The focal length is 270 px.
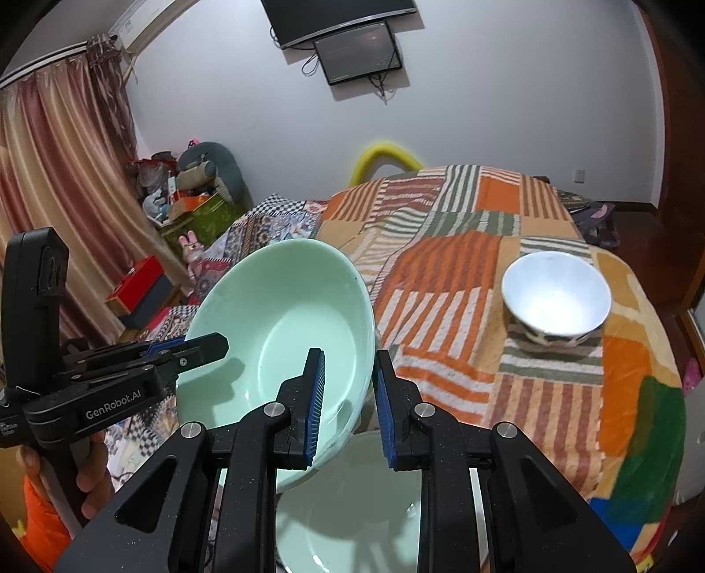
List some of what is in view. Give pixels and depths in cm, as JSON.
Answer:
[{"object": "white bowl", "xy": [556, 299], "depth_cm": 27.1}]

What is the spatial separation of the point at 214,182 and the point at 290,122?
601 millimetres

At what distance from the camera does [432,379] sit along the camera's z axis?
10.11 inches

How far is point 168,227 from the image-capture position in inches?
55.69

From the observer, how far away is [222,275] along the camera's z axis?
93.7 centimetres

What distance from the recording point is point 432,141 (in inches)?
49.78

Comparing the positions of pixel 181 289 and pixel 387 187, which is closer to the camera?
pixel 387 187

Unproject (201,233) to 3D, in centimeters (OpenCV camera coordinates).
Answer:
(-84.3, -35.0, 141.8)

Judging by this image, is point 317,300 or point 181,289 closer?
point 317,300

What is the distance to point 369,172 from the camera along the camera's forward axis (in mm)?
1456

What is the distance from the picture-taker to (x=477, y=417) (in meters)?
0.222

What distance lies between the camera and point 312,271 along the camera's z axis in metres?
0.173

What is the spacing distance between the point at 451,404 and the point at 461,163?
4.806 ft

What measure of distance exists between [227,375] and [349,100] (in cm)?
149.0

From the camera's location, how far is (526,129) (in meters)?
1.045

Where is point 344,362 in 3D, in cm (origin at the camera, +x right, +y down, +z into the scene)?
(0.0, 4.0, 15.4)

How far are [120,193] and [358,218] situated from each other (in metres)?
1.585

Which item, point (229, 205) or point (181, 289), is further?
point (229, 205)
